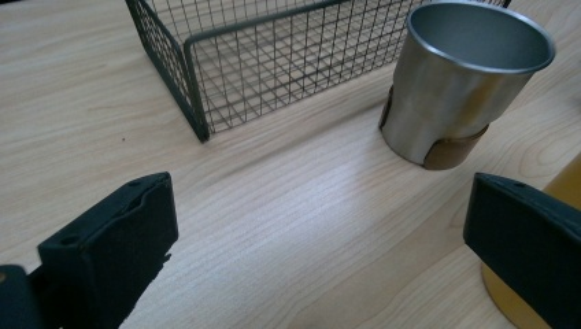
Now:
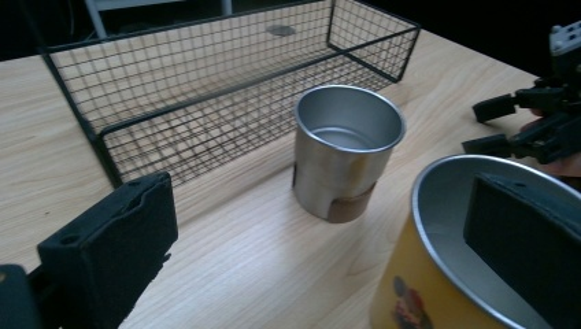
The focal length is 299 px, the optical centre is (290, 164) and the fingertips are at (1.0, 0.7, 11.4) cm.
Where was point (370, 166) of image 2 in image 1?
[496, 96]
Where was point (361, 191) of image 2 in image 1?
[473, 131]
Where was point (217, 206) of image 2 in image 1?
[296, 143]
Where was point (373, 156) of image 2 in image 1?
[503, 83]
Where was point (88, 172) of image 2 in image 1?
[159, 101]
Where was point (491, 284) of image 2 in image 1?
out of view
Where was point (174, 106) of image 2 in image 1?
[264, 18]
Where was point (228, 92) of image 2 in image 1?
[320, 7]
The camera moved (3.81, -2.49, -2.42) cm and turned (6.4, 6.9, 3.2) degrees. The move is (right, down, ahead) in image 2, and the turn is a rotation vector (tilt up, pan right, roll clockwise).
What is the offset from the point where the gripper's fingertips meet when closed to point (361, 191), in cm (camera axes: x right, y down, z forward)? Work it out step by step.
Match in image 1: (473, 131)
Lens distortion: small
Corrected for the turn = (473, 131) rotated by (-6.4, -6.9, -3.2) degrees = (425, 157)
Parallax in x = 425 - 361 = 64 px
Pixels from centre = 425 - 290 = 135 px
Depth = (focal length * move right - pixels from centre * move ahead) / parallax = (299 * 3.81 - 135 * (-2.42)) / 64 = (1139.19 - (-326.7)) / 64 = 1465.89 / 64 = 22.9 cm
Right of the camera = (x - centre x) * depth / focal length = (361 - 290) * 22.9 / 299 = 5.4 cm
Down from the camera = (y - centre y) * depth / focal length = (191 - 164) * 22.9 / 299 = 2.1 cm
Offset = (right, down, depth) - fingertips = (5.4, 2.1, 22.9) - (1.0, 0.7, 11.4) = (4.4, 1.4, 11.5) cm
Would the fingertips close on that exact spot? no
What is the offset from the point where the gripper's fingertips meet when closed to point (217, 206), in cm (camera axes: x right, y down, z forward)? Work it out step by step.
Match in image 1: (296, 143)
Lens distortion: small
Corrected for the turn = (296, 143) rotated by (-6.4, -6.9, -3.2) degrees = (260, 177)
Parallax in x = 260 - 217 = 43 px
Pixels from centre = 260 - 290 = -30 px
Depth = (focal length * move right - pixels from centre * move ahead) / parallax = (299 * 3.81 - (-30) * (-2.42)) / 43 = (1139.19 - 72.6) / 43 = 1066.59 / 43 = 24.8 cm
Right of the camera = (x - centre x) * depth / focal length = (217 - 290) * 24.8 / 299 = -6.1 cm
Down from the camera = (y - centre y) * depth / focal length = (206 - 164) * 24.8 / 299 = 3.5 cm
Offset = (right, down, depth) - fingertips = (-6.1, 3.5, 24.8) - (1.0, 0.7, 11.4) = (-7.1, 2.8, 13.4) cm
Would the fingertips close on that exact spot? no
